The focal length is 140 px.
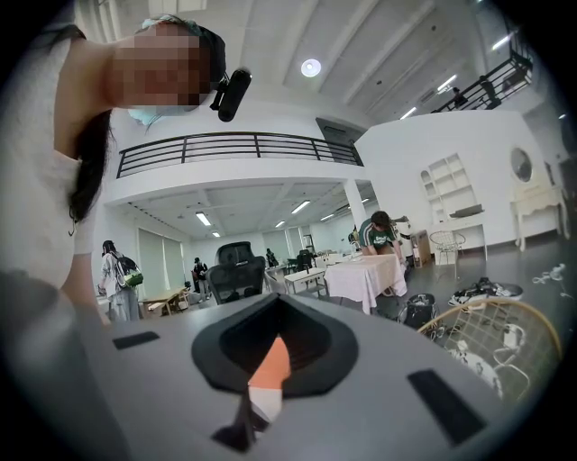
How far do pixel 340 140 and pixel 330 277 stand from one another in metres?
5.63

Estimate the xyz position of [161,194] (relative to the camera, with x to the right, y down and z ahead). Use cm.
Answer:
(-226.4, -64.4, 196.0)

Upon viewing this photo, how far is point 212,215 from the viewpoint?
3.87 meters

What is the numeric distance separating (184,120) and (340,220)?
6.23m

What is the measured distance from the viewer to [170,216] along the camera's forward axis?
127.36 inches

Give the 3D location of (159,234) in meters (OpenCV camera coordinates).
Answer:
(-4.092, 0.151, 3.500)

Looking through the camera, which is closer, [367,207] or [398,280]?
[398,280]

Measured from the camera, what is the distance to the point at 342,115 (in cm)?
381.5

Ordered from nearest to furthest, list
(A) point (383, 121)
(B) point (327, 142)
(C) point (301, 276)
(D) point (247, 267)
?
(D) point (247, 267)
(C) point (301, 276)
(B) point (327, 142)
(A) point (383, 121)

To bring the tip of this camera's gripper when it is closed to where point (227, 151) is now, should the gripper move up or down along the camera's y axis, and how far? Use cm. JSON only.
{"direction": "up", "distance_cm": 162.5}

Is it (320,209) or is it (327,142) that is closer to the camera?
(327,142)

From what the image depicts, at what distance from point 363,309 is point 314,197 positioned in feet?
12.21

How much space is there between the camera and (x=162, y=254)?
145.66 inches

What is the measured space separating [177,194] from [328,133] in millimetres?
5514

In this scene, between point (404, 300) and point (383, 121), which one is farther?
point (383, 121)

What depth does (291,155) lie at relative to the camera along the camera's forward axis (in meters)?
2.88

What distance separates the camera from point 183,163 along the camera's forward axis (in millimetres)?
1955

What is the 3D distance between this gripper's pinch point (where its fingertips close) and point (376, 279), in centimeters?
139.8

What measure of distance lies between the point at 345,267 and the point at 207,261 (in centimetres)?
526.3

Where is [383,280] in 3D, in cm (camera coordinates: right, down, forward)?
(98.2, 50.6, 114.5)

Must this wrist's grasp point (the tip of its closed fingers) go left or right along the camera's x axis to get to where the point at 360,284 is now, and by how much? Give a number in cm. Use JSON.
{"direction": "right", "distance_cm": 71.1}

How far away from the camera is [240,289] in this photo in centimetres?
101.3

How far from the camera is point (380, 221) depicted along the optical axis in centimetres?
146.8

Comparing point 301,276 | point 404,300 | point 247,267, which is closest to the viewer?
point 247,267

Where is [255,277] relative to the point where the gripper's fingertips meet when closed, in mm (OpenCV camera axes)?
(-242, 351, 993)

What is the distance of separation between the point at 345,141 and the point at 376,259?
5.63 metres

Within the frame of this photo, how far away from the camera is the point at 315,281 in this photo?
2650mm
